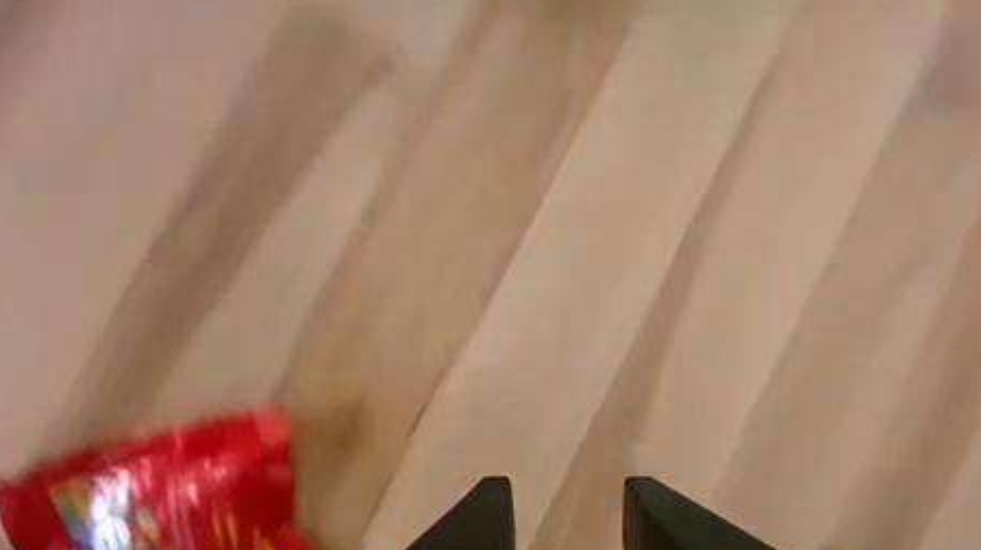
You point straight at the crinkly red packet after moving 101 millimetres left and 40 millimetres down.
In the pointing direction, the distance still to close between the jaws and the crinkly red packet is 57 millimetres.
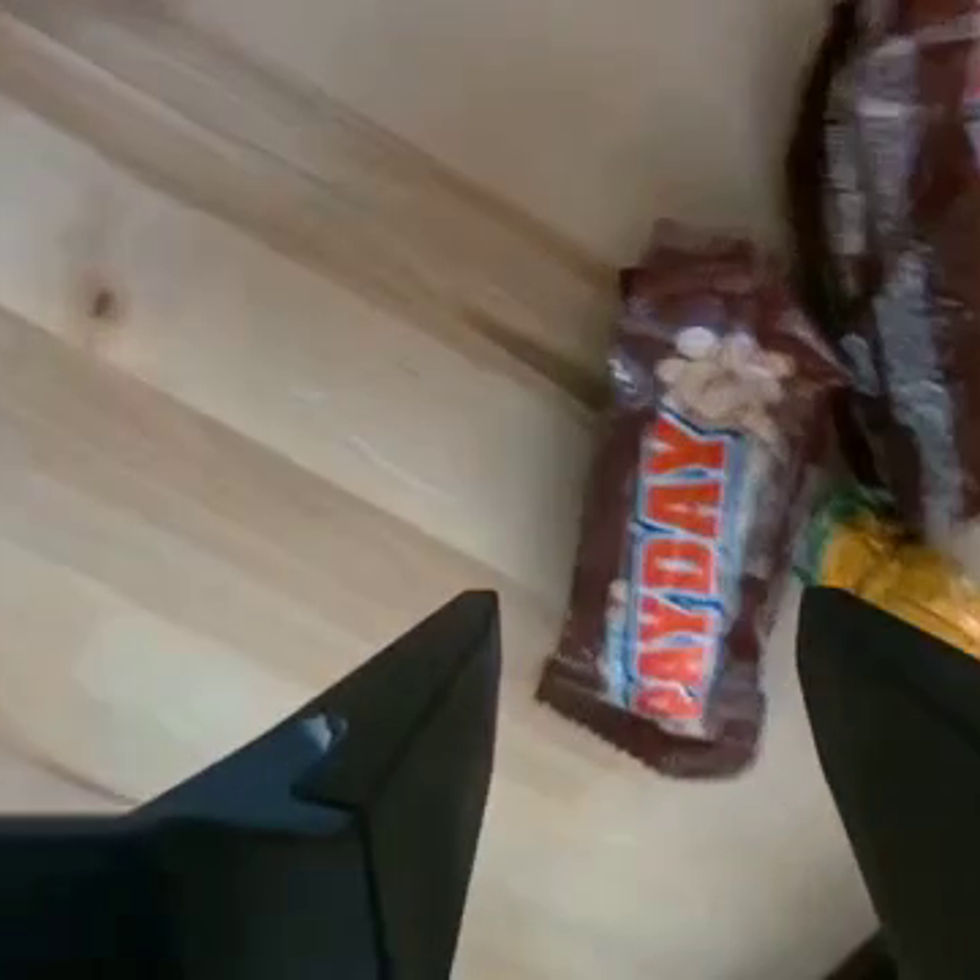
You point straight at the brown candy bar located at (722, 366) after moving 8 millimetres right and 27 millimetres up.
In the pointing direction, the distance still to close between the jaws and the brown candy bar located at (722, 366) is 29 millimetres.
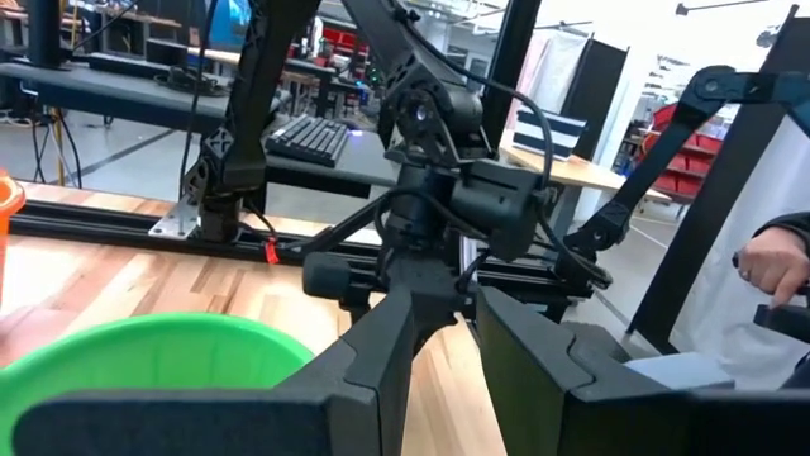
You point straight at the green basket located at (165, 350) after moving 163 millimetres left and 101 millimetres down.
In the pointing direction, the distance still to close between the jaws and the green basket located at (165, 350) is 117 millimetres.
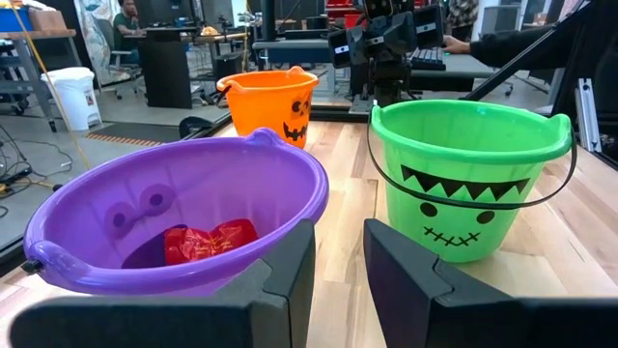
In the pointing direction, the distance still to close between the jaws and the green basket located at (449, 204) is 155 millimetres.
